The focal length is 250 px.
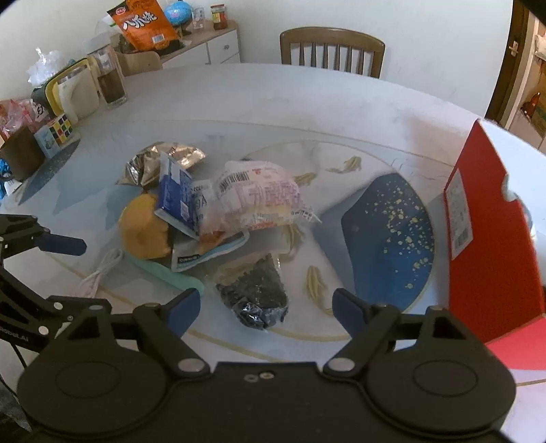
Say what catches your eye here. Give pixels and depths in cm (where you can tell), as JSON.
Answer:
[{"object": "dark packet", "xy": [254, 293], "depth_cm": 17.5}, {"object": "blue carton", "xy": [174, 194], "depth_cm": 22.0}, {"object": "clear barcoded packet", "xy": [253, 194]}]

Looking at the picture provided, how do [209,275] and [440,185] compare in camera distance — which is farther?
[440,185]

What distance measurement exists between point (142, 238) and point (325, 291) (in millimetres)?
159

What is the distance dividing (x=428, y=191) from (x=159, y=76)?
70.6 cm

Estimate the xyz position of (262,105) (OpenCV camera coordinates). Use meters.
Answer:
(-0.009, -0.216, 0.392)

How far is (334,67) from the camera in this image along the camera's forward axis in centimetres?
96.1

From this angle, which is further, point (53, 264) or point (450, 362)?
point (53, 264)

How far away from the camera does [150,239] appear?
0.648ft

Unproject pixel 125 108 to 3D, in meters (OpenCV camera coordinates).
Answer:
(-0.323, -0.285, 0.462)

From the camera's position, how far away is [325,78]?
0.462m

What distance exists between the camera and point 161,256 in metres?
0.211

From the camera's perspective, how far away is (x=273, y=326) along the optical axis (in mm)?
188

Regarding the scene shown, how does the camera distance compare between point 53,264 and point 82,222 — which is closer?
point 53,264

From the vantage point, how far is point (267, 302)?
172 millimetres

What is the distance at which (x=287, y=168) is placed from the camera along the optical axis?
0.292 m

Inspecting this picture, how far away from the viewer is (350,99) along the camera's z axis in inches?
15.74

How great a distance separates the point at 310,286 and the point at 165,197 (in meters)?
0.144

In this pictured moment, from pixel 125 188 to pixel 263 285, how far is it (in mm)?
239
